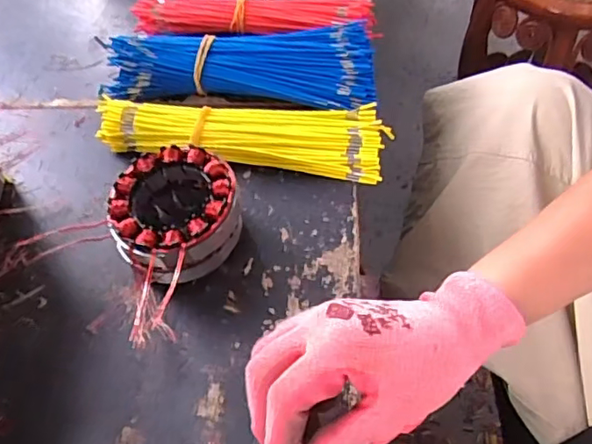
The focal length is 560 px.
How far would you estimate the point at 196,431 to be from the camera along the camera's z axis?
36.2cm

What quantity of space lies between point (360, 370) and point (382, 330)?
0.022 m

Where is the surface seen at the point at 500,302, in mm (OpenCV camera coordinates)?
(112, 44, 301)

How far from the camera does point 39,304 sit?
0.428 metres

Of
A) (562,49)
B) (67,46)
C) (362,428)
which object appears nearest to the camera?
(362,428)

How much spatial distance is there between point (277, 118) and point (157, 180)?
0.120 m

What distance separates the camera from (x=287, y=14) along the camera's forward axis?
0.563 m

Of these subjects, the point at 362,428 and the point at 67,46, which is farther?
the point at 67,46

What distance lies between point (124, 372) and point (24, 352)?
0.074m

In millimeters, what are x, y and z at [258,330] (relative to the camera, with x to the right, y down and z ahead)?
(-25, 75, 396)

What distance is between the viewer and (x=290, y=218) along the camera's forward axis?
443mm

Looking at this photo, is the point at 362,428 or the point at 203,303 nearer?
the point at 362,428

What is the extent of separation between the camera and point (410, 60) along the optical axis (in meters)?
1.343

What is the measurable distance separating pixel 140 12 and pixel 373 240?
63.2 centimetres

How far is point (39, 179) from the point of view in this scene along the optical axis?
1.623 ft

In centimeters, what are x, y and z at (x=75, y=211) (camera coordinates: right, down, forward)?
(-17.8, -0.9, 47.4)

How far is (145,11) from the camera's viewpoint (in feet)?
1.888

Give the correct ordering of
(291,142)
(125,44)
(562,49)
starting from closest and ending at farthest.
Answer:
(291,142) < (125,44) < (562,49)

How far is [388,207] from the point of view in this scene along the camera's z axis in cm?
110.6

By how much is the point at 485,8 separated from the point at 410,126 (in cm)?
32.5

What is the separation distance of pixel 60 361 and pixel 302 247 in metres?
0.182

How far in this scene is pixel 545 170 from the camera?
1.556 ft

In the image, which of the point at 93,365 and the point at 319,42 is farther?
the point at 319,42
